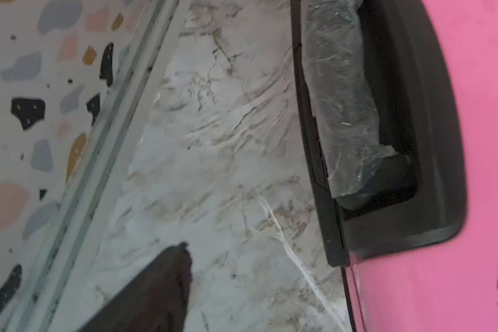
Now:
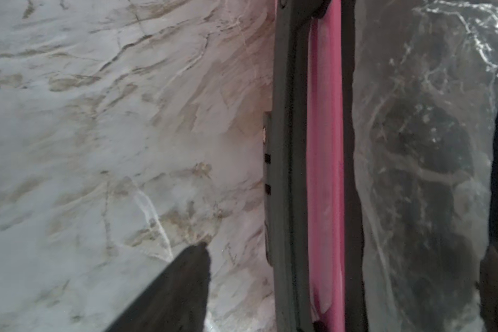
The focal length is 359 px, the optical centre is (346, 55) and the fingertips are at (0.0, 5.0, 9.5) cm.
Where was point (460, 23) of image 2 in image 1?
[330, 8]
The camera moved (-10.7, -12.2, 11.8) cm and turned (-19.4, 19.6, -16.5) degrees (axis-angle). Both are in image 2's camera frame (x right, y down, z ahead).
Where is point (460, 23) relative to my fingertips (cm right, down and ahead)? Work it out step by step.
Match in image 1: (330, 8)
Lens distortion: small
Without the rotation = (330, 8) rotated by (19.4, -19.6, 16.5) degrees = (228, -159)
Shift in x = 228 - 460 = -232 px
Pixels from centre = 228 - 346 = -118 px
Depth = (focal length * move right - pixels from centre * move ahead) / shift = (359 * (-10.7) - (-118) * 11.8) / (-232) = (-3841.3 - (-1392.4)) / (-232) = -2448.9 / (-232) = 10.6 cm
Right of the camera = (x - centre x) * depth / focal length = (460 - 346) * 10.6 / 359 = 3.4 cm
Down from the camera = (y - centre y) * depth / focal length = (23 - 55) * 10.6 / 359 = -0.9 cm
Offset = (right, down, depth) - fingertips = (3.4, -0.9, 10.6) - (0.0, 5.0, 9.5) = (3.4, -5.9, 1.1) cm
If I closed now, would that point be between the fingertips? no
